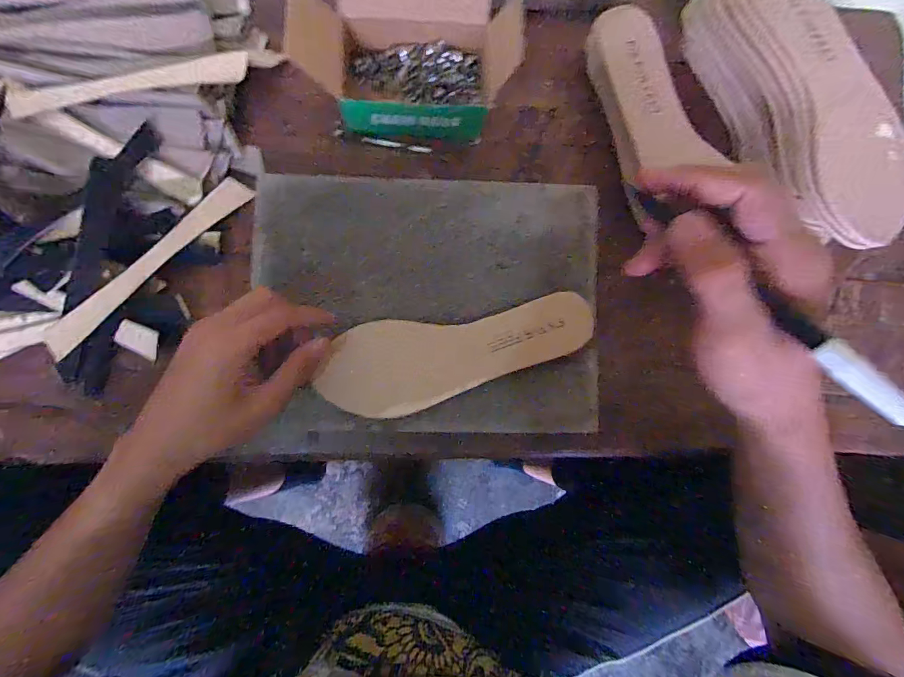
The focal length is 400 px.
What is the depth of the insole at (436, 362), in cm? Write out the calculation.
Edge pixels: (312, 381), (592, 337)
Real span: about 24.0 cm
Span in the image = sqrt((592 - 312)^2 + (381 - 337)^2) = 283 px
Depth = focal length * real span / span in the image = 400 * 24.0 / 283 = 33.9 cm
